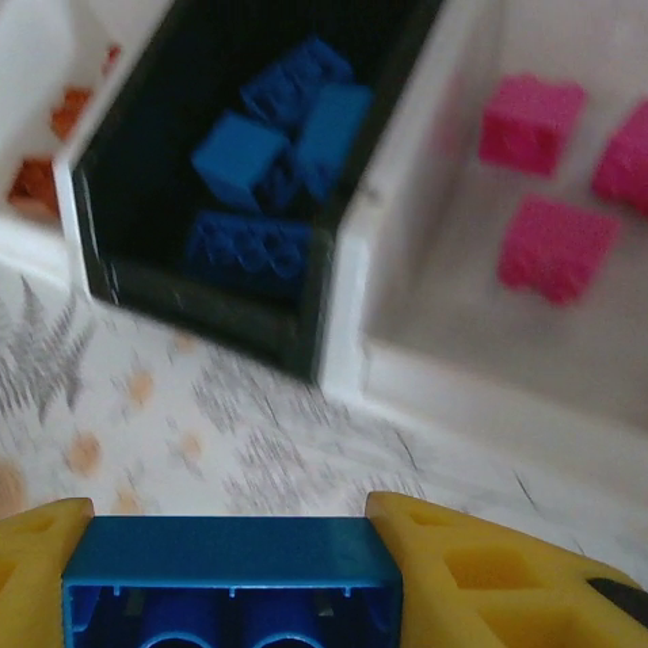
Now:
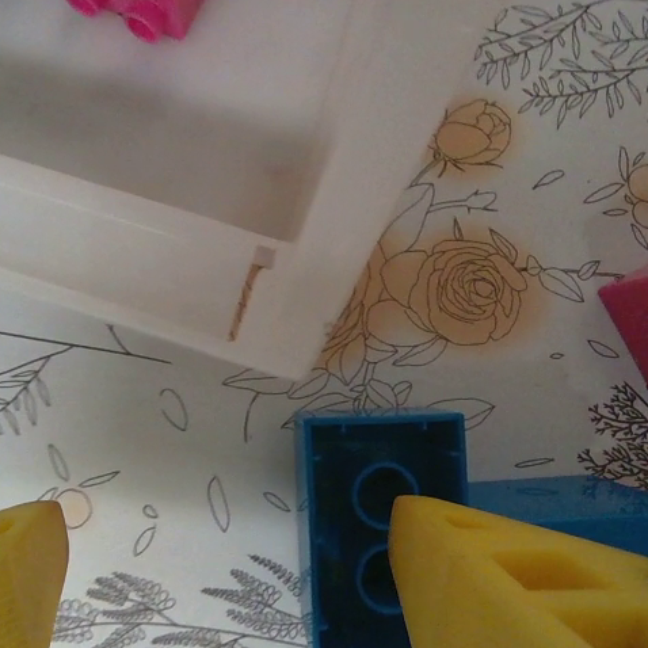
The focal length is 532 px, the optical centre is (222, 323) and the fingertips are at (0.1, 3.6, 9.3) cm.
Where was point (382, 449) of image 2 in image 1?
out of view
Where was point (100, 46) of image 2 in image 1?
[515, 309]
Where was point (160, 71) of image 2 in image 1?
[559, 330]
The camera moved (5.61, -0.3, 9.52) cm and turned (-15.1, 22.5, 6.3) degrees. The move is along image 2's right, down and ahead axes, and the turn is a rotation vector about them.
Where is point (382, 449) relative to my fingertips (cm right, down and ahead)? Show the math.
In image 1: out of view, so can't triangulate
Estimated depth ~ 10.4 cm
Right of the camera = (x - centre x) * depth / focal length = (382 - 222) * 10.4 / 532 = 3.1 cm
Down from the camera = (y - centre y) * depth / focal length = (449 - 323) * 10.4 / 532 = 2.5 cm
Offset = (right, down, depth) - fingertips = (3.1, 2.5, 10.4) - (0.1, 3.6, 9.3) = (3.0, -1.1, 1.1) cm
Between the fingers? maybe
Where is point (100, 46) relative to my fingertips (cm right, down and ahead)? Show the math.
In image 1: (515, 309)
Lens distortion: small
With the camera's turn undone = (515, 309) rotated by (15.1, -22.5, -6.3) degrees = (277, 154)
Disparity in x = 277 - 100 = 177 px
Pixels from centre = 277 - 222 = 55 px
Depth = (focal length * move right - pixels from centre * move ahead) / disparity = (532 * 5.61 - 55 * 9.52) / 177 = (2984.52 - 523.6) / 177 = 2460.92 / 177 = 13.9 cm
Right of the camera = (x - centre x) * depth / focal length = (100 - 222) * 13.9 / 532 = -3.2 cm
Down from the camera = (y - centre y) * depth / focal length = (46 - 323) * 13.9 / 532 = -7.2 cm
Offset = (right, down, depth) - fingertips = (-3.2, -7.2, 13.9) - (0.1, 3.6, 9.3) = (-3.3, -10.8, 4.6) cm
Between the fingers? no
